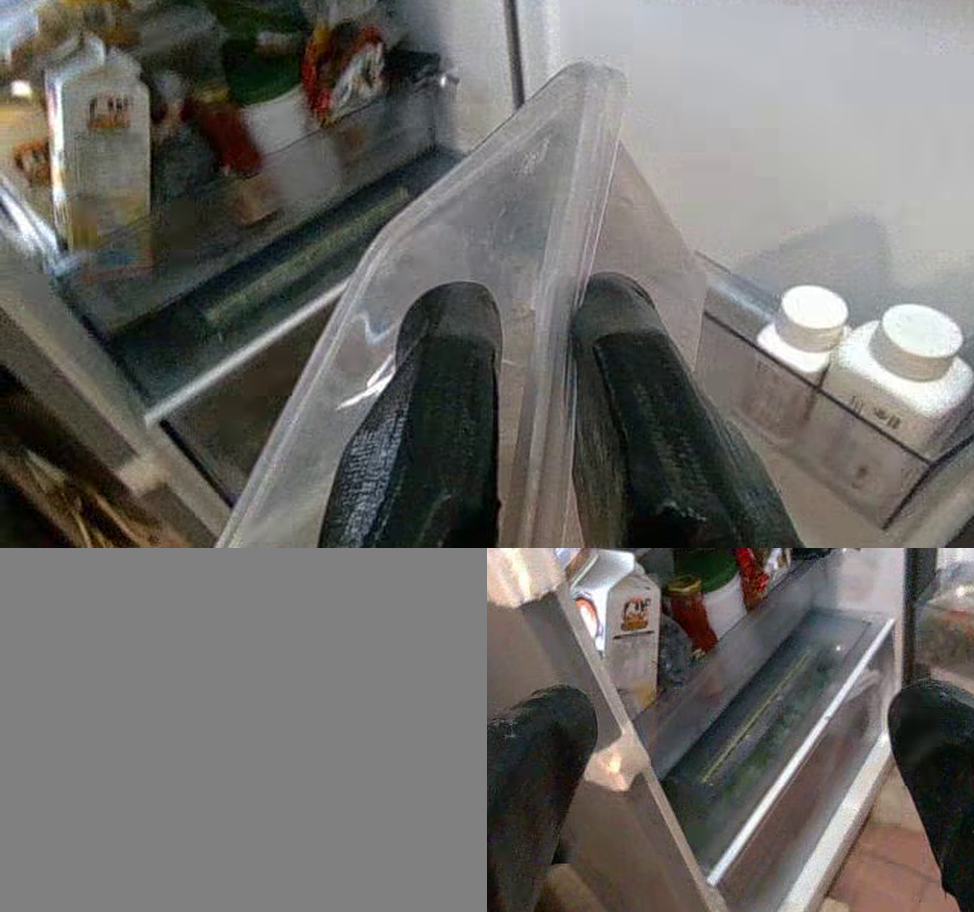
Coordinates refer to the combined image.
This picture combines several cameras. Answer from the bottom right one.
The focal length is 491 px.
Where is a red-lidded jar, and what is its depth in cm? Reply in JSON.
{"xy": [689, 610], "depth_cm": 60.0}
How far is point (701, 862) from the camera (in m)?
0.54
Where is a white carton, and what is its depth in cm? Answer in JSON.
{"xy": [623, 621], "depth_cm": 49.7}
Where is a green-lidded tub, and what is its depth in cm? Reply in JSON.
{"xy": [719, 598], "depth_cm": 62.9}
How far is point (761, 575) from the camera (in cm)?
67.8
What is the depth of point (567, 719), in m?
0.09
